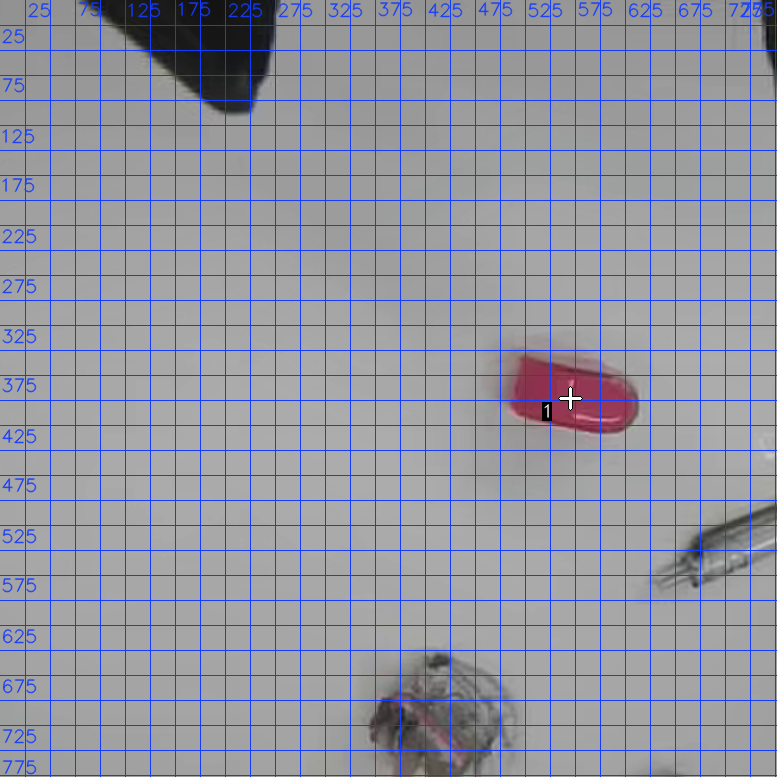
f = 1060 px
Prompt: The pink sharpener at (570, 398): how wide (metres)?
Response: Approximately 0.019 metres

